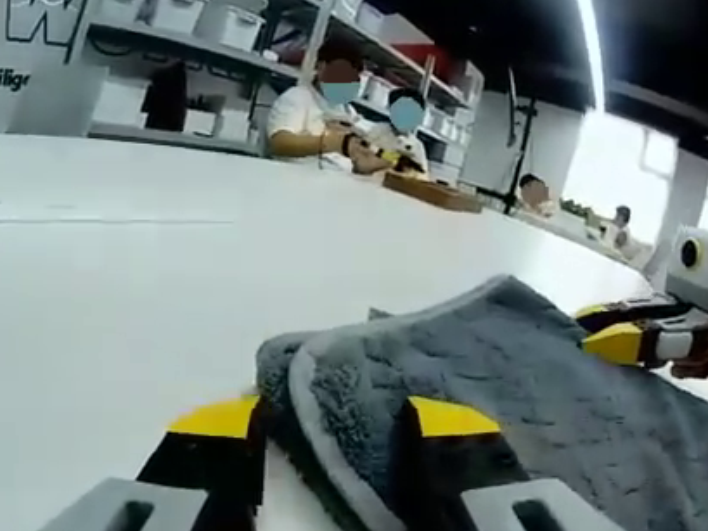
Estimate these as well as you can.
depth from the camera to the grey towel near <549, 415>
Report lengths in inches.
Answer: 5.6 inches.
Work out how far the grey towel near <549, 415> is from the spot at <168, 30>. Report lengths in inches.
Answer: 84.7 inches.
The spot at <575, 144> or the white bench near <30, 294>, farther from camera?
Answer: The spot at <575, 144>.
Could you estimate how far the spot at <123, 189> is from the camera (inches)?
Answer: 14.1 inches.
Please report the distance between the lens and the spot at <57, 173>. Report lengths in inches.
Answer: 13.3 inches.
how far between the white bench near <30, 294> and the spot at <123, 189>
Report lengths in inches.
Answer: 10.5 inches.
